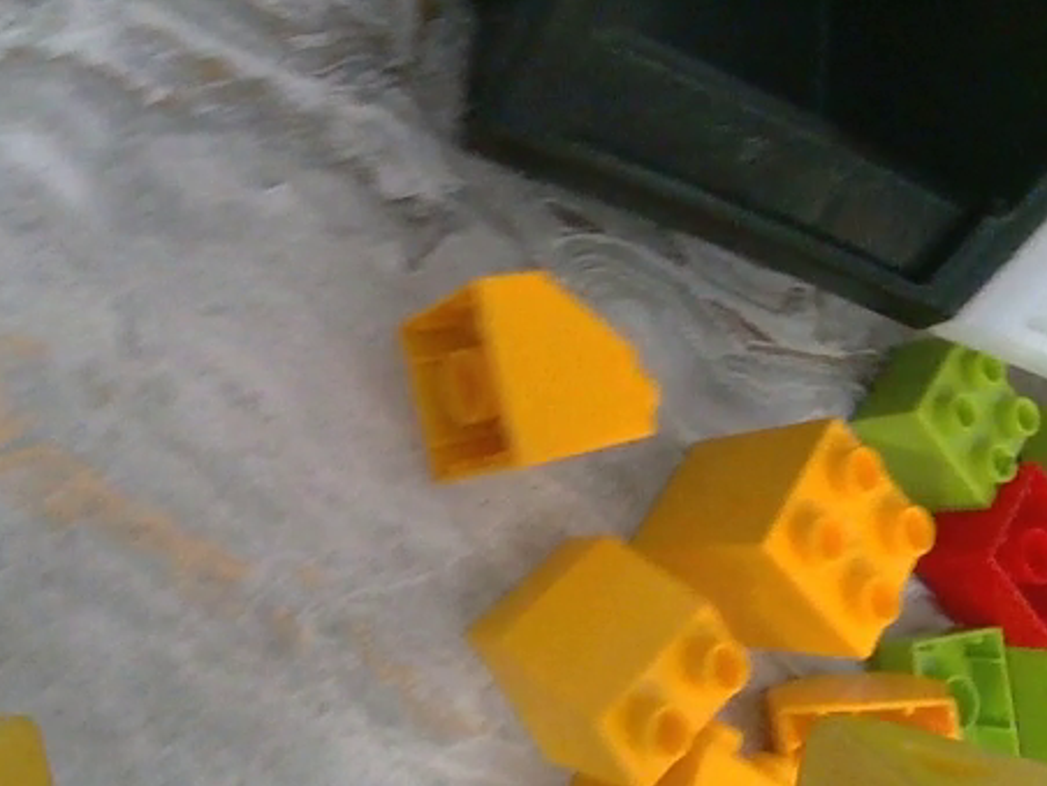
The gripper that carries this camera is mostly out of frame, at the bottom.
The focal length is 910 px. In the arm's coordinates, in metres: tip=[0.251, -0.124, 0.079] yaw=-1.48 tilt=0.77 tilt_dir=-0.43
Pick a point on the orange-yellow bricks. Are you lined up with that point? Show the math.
Orange-yellow bricks: pixel (608, 657)
Where the gripper would land if lowered straight down: (248, 708)
Error right in the picture: about 0.056 m
Error up in the picture: about 0.008 m
Picture right, in the arm's axes = (cos(yaw), sin(yaw)) = (cos(-1.48), sin(-1.48)) = (0.091, -0.996)
Picture up, in the arm's axes = (-sin(yaw), cos(yaw)) = (0.996, 0.091)
Move = error right * picture right + error up * picture up = 0.056 * (0.091, -0.996) + 0.008 * (0.996, 0.091) = (0.013, -0.055) m
New position = tip + move = (0.251, -0.124) + (0.013, -0.055) = (0.264, -0.179) m
Length of the move = sqrt(0.013^2 + (-0.055)^2) = 0.057 m
Lined up (within 0.02 m)? 0.057 >= 0.02, so no
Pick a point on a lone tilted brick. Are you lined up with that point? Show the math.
Lone tilted brick: pixel (526, 367)
Where the gripper would land if lowered straight down: (248, 708)
Error right in the picture: about 0.035 m
Error up in the picture: about 0.055 m
Picture right, in the arm's axes = (cos(yaw), sin(yaw)) = (cos(-1.48), sin(-1.48)) = (0.091, -0.996)
Picture up, in the arm's axes = (-sin(yaw), cos(yaw)) = (0.996, 0.091)
Move = error right * picture right + error up * picture up = 0.035 * (0.091, -0.996) + 0.055 * (0.996, 0.091) = (0.058, -0.030) m
New position = tip + move = (0.251, -0.124) + (0.058, -0.030) = (0.309, -0.154) m
Length of the move = sqrt(0.058^2 + (-0.030)^2) = 0.065 m
Lined up (within 0.02 m)? 0.065 >= 0.02, so no
